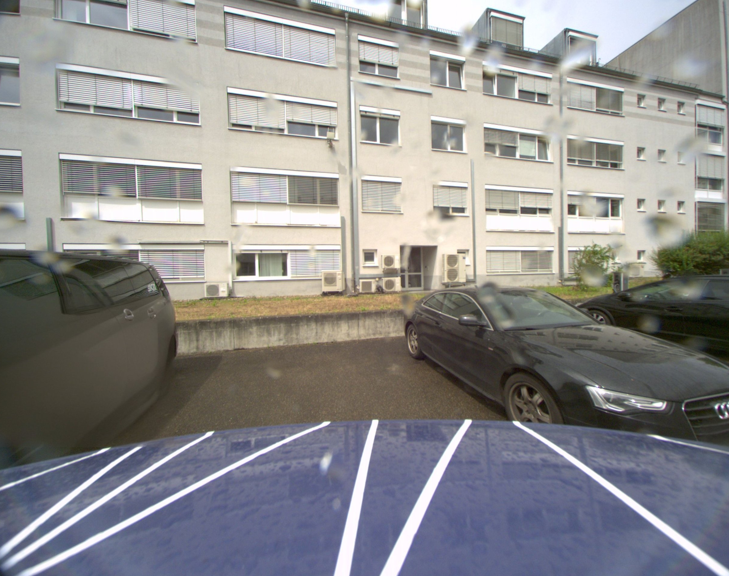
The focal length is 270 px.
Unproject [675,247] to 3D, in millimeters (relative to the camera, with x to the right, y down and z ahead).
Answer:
(13728, -1777, 11478)

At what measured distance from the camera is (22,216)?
9.67 m

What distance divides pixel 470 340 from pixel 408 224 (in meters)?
9.87

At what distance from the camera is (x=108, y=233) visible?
33.0ft

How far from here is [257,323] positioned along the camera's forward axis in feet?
21.0

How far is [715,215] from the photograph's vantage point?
55.3 ft

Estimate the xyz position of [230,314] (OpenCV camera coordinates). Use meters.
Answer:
(-3.67, 0.72, 7.76)

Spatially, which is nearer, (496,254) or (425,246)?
(425,246)

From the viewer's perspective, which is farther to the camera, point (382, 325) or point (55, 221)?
point (55, 221)

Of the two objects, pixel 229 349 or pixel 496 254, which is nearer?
pixel 229 349

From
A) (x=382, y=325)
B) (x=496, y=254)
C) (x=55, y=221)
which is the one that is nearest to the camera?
(x=382, y=325)

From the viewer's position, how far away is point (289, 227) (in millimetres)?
11485

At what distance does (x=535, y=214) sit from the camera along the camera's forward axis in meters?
15.8

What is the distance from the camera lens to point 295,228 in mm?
11508

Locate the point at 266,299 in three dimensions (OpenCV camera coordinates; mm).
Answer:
(-3894, 438, 11265)

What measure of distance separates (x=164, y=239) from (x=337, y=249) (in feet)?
20.8

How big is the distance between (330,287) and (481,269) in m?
7.51

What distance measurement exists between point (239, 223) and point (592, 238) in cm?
1808

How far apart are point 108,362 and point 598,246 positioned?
16.9 meters

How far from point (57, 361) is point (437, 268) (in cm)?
1217

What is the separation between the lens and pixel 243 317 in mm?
6969

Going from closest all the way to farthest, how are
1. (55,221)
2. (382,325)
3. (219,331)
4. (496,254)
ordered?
1. (219,331)
2. (382,325)
3. (55,221)
4. (496,254)

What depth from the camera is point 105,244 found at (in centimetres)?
1004
